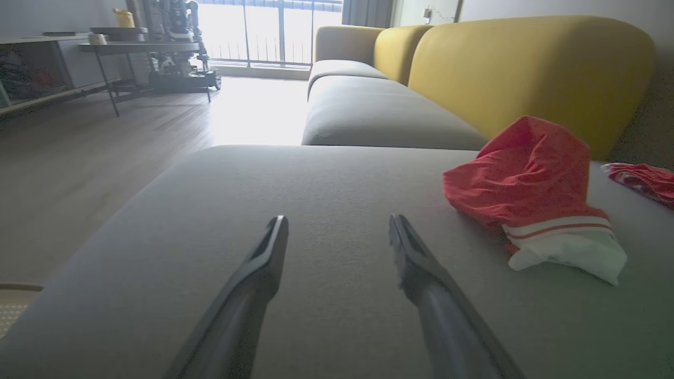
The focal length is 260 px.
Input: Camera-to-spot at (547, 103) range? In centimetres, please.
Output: 65.3 centimetres
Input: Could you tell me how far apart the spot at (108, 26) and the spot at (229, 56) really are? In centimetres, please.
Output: 132.1 centimetres
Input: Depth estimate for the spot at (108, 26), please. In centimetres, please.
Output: 246.8 centimetres
